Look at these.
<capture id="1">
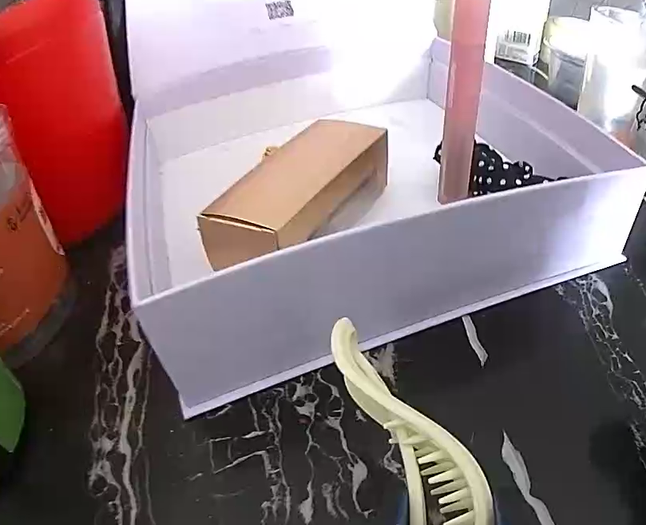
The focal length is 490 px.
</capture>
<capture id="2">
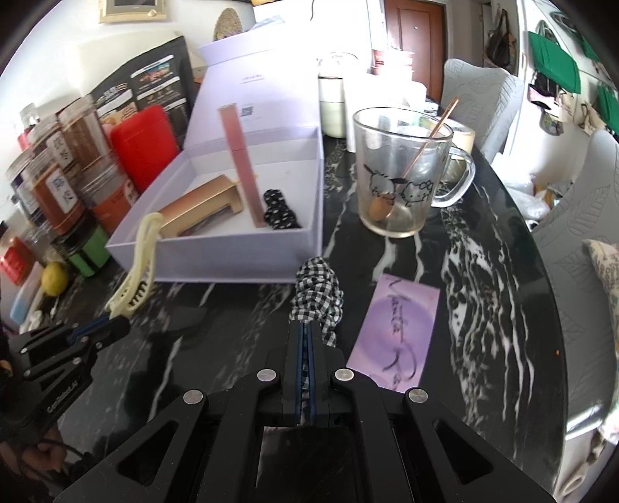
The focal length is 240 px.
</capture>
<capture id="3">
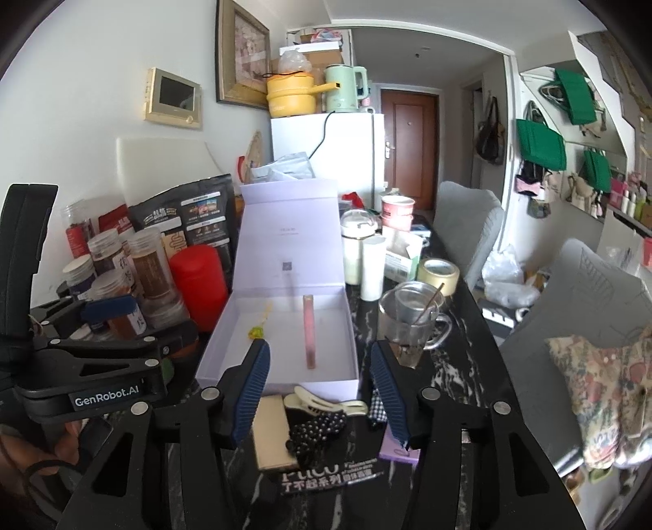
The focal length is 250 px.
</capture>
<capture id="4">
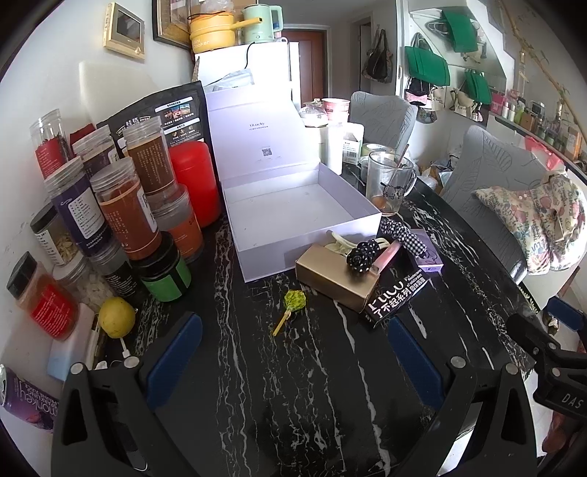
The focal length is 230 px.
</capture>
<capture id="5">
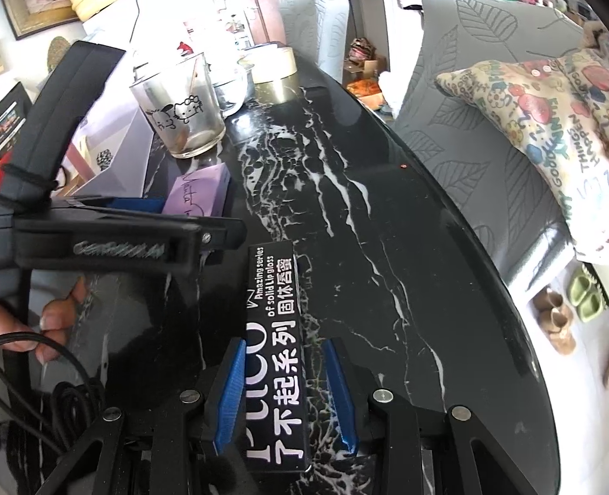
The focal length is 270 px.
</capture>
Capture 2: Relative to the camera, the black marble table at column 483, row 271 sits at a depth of 184 mm.
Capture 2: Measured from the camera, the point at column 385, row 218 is 205 mm away.
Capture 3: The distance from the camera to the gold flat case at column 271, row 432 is 249 mm.
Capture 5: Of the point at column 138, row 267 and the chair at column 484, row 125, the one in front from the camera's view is the point at column 138, row 267.
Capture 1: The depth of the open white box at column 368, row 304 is 180 mm.
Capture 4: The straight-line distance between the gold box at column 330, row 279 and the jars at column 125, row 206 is 253 mm.
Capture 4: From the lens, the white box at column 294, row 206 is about 442 mm away.
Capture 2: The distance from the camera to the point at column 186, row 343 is 178 mm.
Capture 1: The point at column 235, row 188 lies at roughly 221 mm from the camera.
